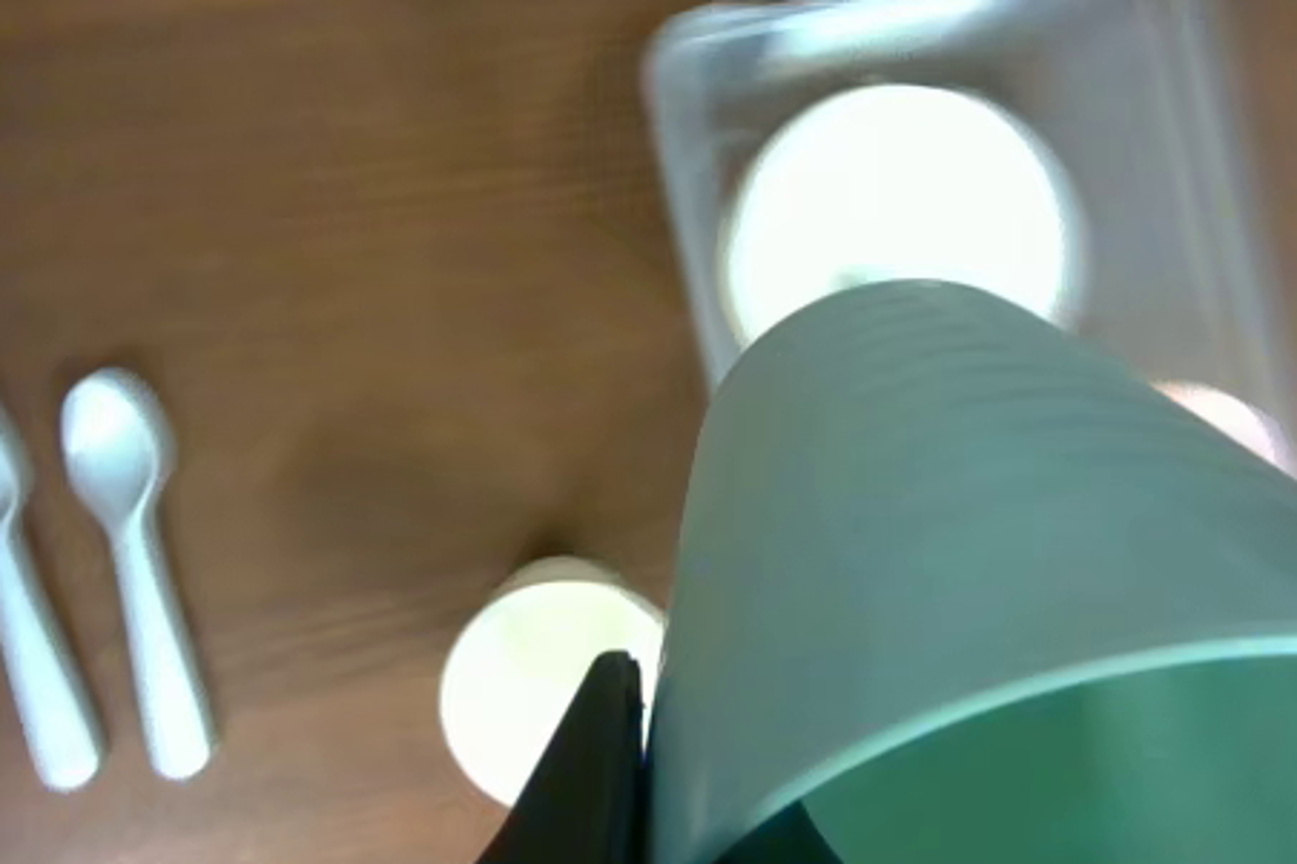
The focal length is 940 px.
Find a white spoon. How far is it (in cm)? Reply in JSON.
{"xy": [113, 426], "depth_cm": 35.8}
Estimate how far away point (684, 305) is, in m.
0.389
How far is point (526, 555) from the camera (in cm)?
38.5
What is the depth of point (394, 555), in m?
0.378
